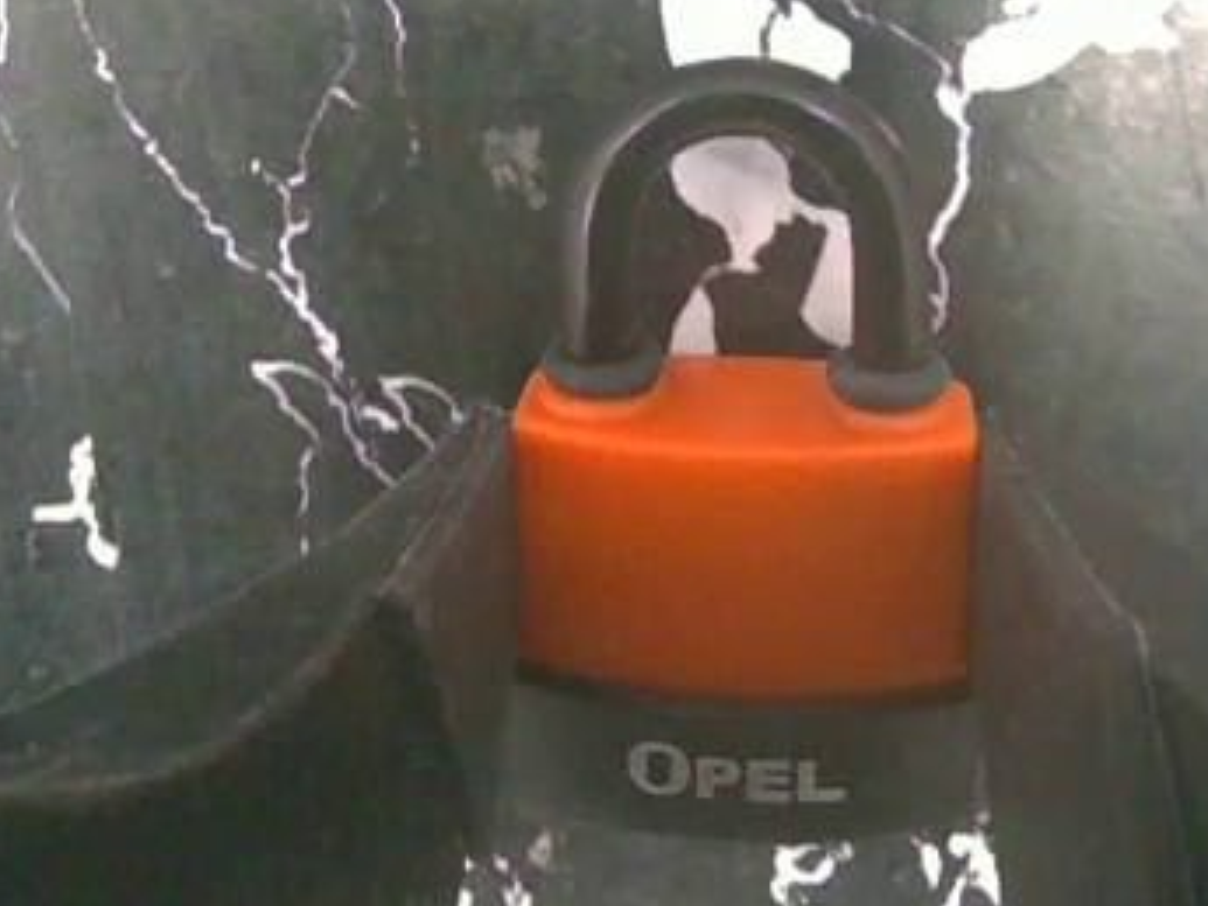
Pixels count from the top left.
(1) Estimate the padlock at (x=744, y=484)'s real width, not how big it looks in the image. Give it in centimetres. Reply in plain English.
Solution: The padlock at (x=744, y=484) is approximately 4.0 centimetres in width.
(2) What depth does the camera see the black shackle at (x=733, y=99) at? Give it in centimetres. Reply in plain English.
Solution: The camera is separated from the black shackle at (x=733, y=99) by 13.2 centimetres.
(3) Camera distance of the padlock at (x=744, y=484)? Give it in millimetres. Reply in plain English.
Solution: From the viewpoint of this photo, the padlock at (x=744, y=484) is 129 millimetres away.
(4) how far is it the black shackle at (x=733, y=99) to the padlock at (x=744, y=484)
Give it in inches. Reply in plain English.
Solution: The distance of the black shackle at (x=733, y=99) from the padlock at (x=744, y=484) is about 1.3 inches.
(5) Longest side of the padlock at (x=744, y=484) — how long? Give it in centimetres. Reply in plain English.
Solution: At full length, the padlock at (x=744, y=484) measures close to 6.9 centimetres.
